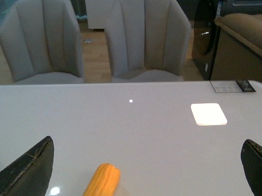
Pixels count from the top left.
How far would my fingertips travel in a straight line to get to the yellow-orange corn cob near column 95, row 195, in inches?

13.1

